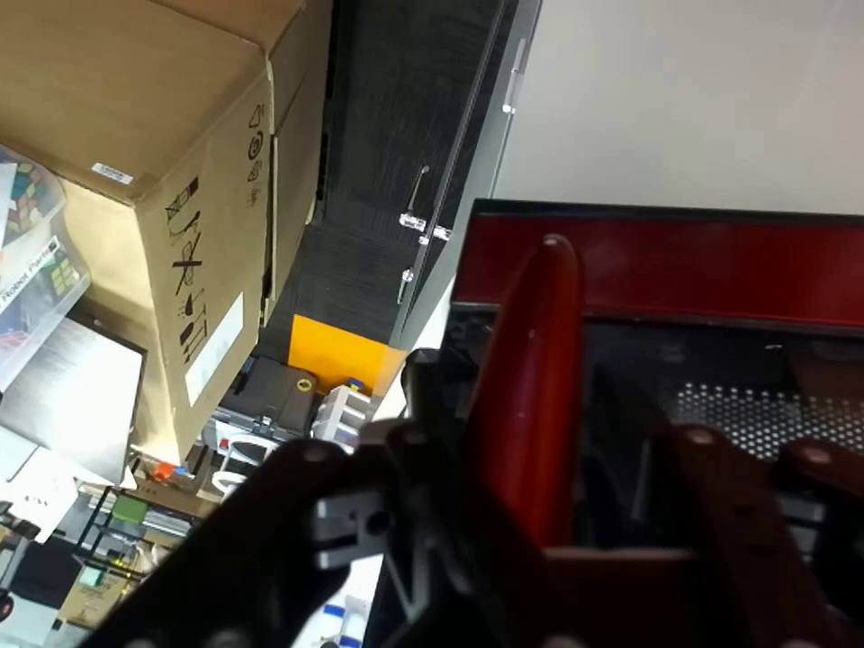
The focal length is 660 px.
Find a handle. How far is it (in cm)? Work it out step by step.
Position in the image: (535, 423)
Edges: (478, 385), (579, 392)
Apparent size = sqrt((579 - 478)**2 + (392 - 385)**2) = 101 px
True size ~ 2.5 cm
Depth = focal length * true size / apparent size = 660 * 2.5 / 101 = 16.3 cm
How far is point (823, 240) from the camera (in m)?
0.206
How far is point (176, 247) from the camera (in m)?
0.933
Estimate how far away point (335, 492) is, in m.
0.112
